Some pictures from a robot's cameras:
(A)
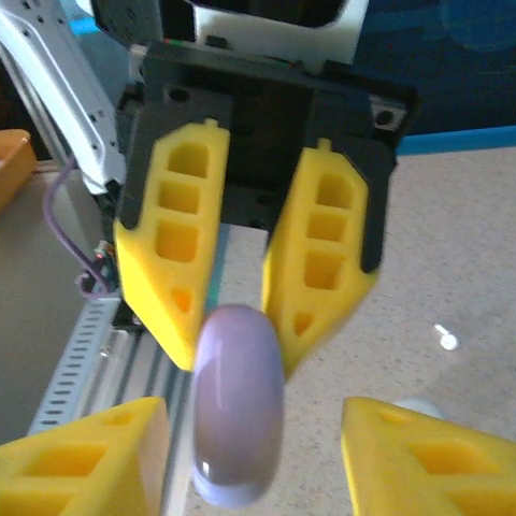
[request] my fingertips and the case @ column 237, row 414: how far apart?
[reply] 0.010 m
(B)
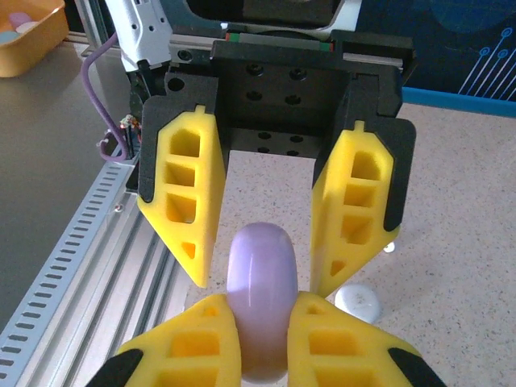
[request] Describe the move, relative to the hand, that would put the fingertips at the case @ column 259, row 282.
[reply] 0.001 m to the left; 0.017 m up; 0.005 m back
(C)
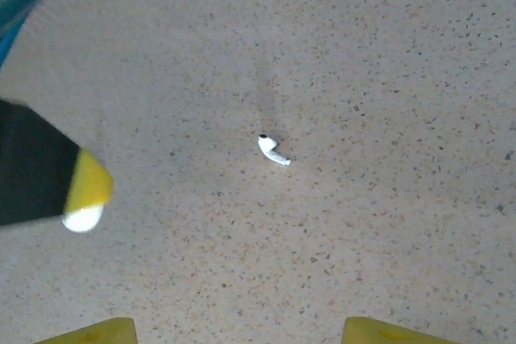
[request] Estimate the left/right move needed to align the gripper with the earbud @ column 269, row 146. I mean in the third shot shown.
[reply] 0.026 m to the right
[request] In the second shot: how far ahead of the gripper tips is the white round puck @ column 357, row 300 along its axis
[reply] 0.193 m
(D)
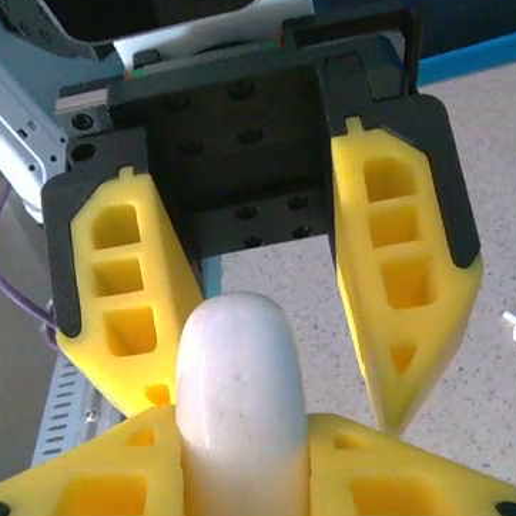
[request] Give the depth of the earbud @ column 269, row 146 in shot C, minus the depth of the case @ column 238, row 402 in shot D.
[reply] 0.206 m
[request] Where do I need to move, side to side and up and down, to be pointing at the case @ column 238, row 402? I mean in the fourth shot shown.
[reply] 0.002 m to the left; 0.017 m up
